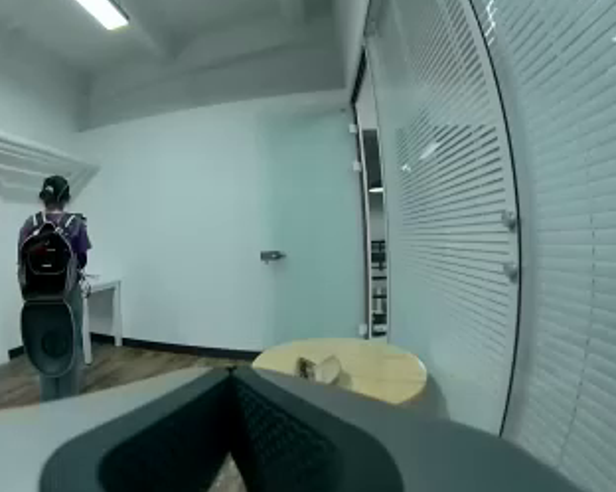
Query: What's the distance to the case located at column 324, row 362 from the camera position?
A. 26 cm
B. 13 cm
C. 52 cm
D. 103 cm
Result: D. 103 cm
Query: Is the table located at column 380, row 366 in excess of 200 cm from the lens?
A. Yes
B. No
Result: B. No
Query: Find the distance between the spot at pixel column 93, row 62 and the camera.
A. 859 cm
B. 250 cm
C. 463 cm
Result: B. 250 cm
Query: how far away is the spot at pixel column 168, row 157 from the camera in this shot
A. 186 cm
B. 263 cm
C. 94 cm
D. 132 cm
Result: B. 263 cm
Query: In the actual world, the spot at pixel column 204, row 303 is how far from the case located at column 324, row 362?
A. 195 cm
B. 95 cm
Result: A. 195 cm
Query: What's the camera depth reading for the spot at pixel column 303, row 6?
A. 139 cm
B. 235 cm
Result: B. 235 cm
